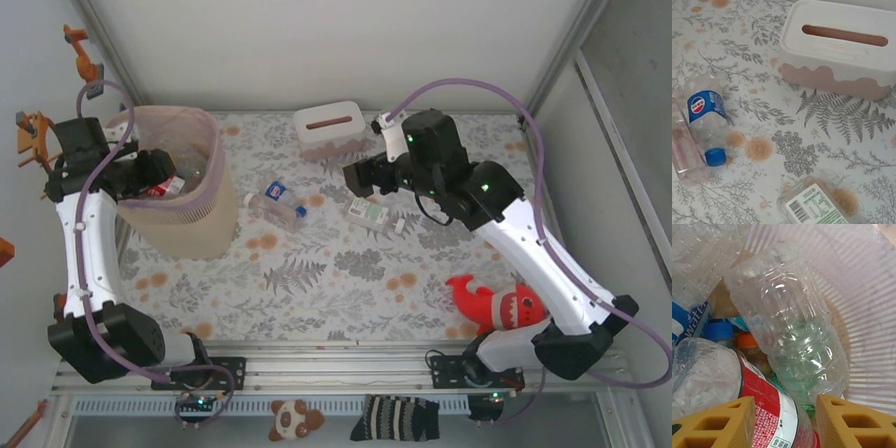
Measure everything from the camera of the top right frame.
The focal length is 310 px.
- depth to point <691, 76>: 50.3 cm
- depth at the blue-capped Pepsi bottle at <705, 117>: 45.9 cm
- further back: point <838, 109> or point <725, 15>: point <725, 15>
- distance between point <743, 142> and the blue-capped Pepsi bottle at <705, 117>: 7.8 cm
